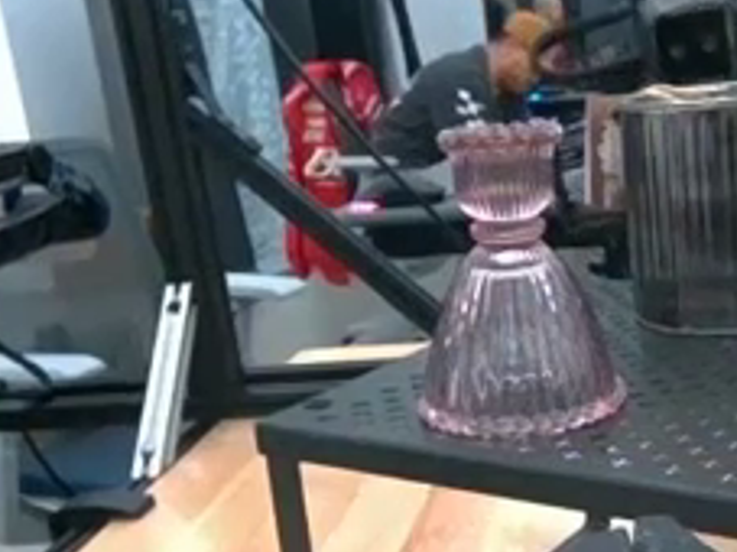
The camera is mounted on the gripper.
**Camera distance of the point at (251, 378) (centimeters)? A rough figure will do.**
It's 87 cm away.

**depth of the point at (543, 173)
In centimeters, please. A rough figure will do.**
That's 33 cm.

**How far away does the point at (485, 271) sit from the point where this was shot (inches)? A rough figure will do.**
Roughly 13 in.

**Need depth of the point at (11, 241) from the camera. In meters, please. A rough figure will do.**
It's roughly 0.97 m from the lens.

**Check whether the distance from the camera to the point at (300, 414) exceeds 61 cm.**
no

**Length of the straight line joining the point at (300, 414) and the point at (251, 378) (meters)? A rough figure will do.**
approx 0.50 m

